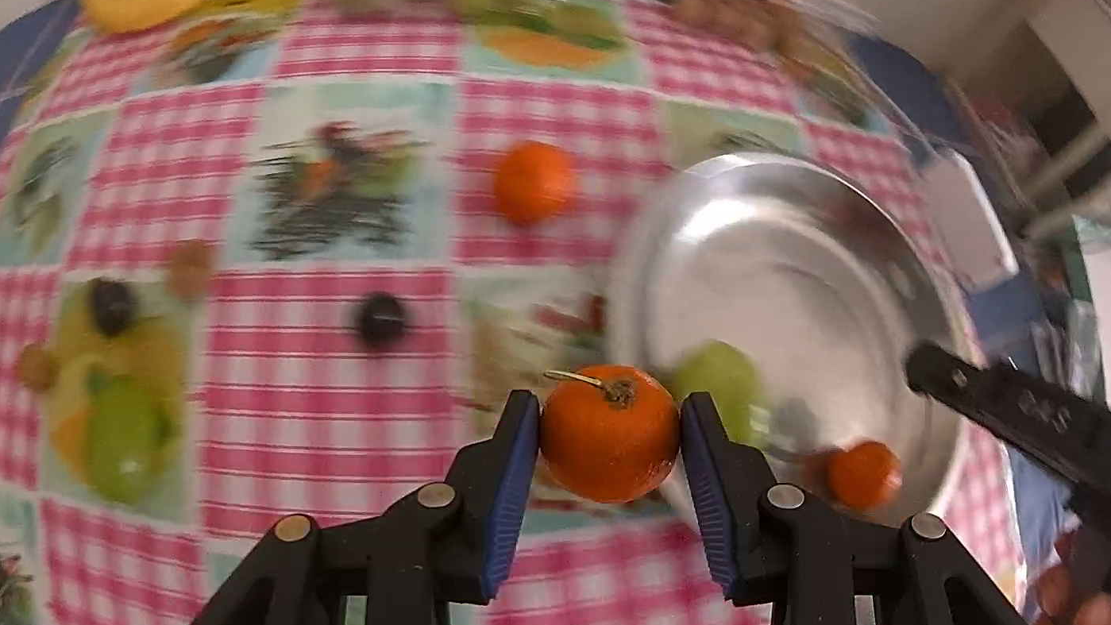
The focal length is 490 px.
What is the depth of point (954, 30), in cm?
47.1
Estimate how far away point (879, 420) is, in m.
0.246
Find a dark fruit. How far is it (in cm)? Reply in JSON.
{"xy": [381, 316], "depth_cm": 17.8}
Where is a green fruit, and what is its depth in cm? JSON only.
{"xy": [716, 369], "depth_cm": 19.6}
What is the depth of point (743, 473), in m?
0.080
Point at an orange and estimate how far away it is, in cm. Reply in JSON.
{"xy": [611, 423], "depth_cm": 10.3}
